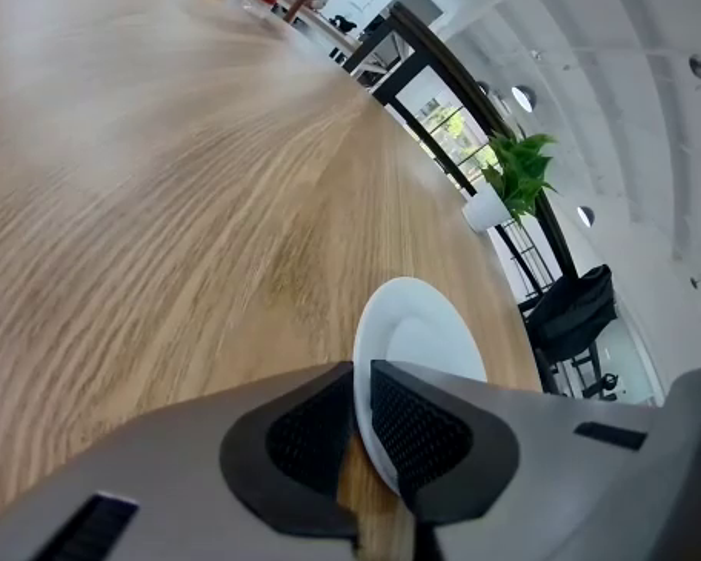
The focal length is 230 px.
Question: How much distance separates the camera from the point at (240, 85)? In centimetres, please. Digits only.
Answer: 15.3

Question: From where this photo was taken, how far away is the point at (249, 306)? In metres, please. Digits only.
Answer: 0.097

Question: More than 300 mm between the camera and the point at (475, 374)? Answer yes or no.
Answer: No

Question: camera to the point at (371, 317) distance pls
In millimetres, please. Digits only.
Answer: 140

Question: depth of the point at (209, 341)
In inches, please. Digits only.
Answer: 3.1

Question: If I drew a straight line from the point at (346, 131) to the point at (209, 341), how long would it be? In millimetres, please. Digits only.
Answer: 279

